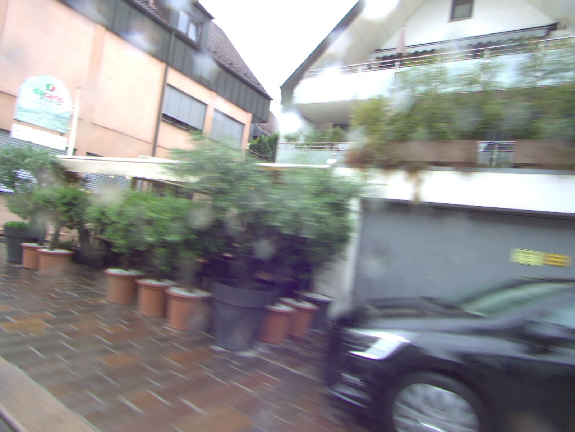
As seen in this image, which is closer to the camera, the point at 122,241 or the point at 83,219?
the point at 122,241

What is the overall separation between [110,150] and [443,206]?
11499mm

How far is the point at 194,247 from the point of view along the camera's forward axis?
13.9 ft

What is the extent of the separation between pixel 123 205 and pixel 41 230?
404cm

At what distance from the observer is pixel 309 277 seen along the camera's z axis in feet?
16.5

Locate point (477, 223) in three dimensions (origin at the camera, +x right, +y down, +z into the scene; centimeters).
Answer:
(287, 10, 544)

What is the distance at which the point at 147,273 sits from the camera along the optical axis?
8.53 meters

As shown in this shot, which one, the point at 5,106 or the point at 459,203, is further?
the point at 5,106

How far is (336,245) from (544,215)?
9.50 ft

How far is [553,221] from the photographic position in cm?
497

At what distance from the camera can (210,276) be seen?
22.6 ft

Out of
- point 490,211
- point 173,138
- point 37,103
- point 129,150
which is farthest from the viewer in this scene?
point 173,138

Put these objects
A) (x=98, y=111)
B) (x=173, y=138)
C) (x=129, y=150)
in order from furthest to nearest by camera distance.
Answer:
(x=173, y=138)
(x=129, y=150)
(x=98, y=111)

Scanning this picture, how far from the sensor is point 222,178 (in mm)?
3674

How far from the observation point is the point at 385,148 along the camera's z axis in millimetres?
6083

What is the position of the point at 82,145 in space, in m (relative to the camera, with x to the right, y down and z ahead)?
(-6.95, -2.27, 11.89)

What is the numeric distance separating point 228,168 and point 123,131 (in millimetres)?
11059

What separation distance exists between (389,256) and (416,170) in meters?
1.42

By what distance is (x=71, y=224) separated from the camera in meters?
6.98

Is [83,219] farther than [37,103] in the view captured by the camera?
No

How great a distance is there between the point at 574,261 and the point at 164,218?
17.5 feet

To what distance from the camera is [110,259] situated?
898 cm

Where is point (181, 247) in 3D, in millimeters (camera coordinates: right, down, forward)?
(-1242, 356, 4119)
